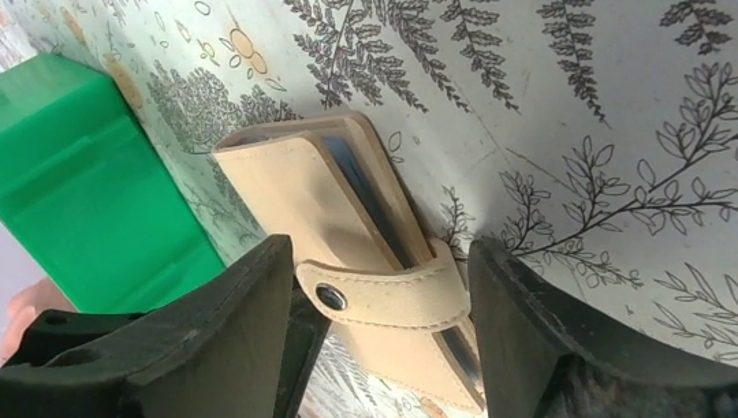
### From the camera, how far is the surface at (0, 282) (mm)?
647

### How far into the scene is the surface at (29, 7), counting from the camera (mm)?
328

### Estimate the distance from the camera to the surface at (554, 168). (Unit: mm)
114

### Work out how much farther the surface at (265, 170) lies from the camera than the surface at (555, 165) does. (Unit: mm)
58

